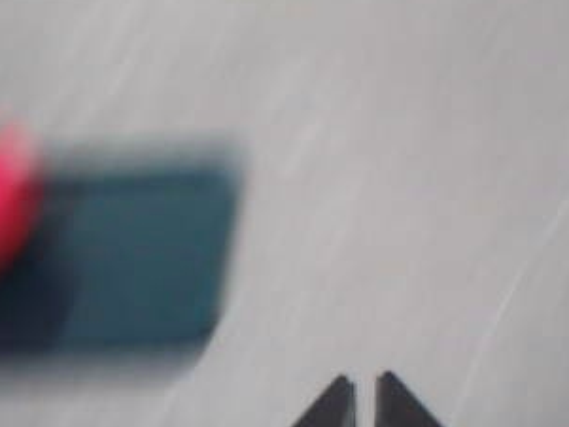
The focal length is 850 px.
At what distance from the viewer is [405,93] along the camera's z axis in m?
0.48

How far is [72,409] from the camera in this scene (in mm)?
391

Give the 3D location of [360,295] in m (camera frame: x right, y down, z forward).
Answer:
(0.036, 0.039, 0.405)

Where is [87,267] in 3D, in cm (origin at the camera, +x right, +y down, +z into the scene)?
(-9.6, 2.6, 42.9)

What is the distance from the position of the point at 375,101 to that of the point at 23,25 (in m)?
0.25

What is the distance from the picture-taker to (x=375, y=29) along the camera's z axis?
0.52 metres

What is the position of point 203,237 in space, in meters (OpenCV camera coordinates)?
(-0.040, 0.012, 0.431)

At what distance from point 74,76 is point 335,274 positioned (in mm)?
221

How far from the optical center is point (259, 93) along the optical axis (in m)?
0.49

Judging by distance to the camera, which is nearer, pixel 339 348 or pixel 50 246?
pixel 339 348

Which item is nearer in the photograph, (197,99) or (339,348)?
(339,348)

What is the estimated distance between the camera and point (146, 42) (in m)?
0.55

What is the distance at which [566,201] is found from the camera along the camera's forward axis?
0.42 meters

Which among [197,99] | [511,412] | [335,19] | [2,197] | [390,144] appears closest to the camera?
[511,412]

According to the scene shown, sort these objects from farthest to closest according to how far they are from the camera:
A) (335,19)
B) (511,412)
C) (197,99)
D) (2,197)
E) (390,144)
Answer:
1. (335,19)
2. (197,99)
3. (390,144)
4. (2,197)
5. (511,412)

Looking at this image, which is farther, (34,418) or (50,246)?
(50,246)

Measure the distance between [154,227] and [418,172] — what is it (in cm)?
13.9

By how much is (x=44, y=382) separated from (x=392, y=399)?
316 mm

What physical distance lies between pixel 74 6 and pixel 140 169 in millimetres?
175

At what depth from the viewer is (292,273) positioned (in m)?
0.42

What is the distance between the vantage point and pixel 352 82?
0.49 metres

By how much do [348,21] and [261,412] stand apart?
26.2 centimetres

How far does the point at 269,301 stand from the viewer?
41.0 cm
